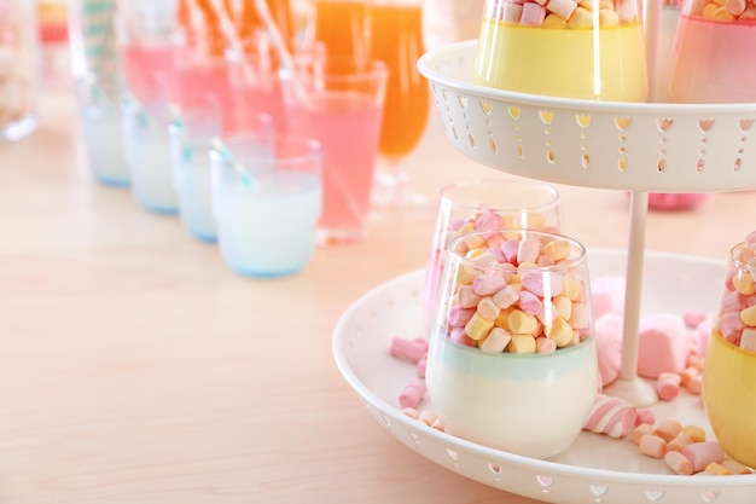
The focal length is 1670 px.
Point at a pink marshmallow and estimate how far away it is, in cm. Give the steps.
Position in the image: (609, 346)
Endpoints: (608, 384), (609, 313)
Size in pixels = sqrt((609 - 608)**2 + (384 - 313)**2) = 71 px
Actual size ~ 3.6 cm
Depth = focal length * actual size / size in pixels = 1670 * 3.6 / 71 = 84.7 cm
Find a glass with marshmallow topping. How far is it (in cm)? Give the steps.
Position in the image: (515, 342)
Endpoints: (512, 229), (515, 451)
Size in pixels = sqrt((515 - 512)**2 + (451 - 229)**2) = 222 px
Actual size ~ 10.0 cm
Depth = focal length * actual size / size in pixels = 1670 * 10.0 / 222 = 75.2 cm
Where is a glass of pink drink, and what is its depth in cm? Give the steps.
Position in the image: (339, 134)
Endpoints: (332, 57), (349, 241)
Size in pixels = sqrt((349 - 332)**2 + (241 - 57)**2) = 185 px
Actual size ~ 11.8 cm
Depth = focal length * actual size / size in pixels = 1670 * 11.8 / 185 = 106.5 cm
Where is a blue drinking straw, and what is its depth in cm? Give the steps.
Position in the image: (231, 161)
Endpoints: (211, 138), (251, 185)
Size in pixels = sqrt((251 - 211)**2 + (185 - 138)**2) = 62 px
Actual size ~ 3.8 cm
Depth = focal length * actual size / size in pixels = 1670 * 3.8 / 62 = 102.4 cm
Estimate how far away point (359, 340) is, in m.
0.878
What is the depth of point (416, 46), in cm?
112.7
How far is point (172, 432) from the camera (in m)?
0.818
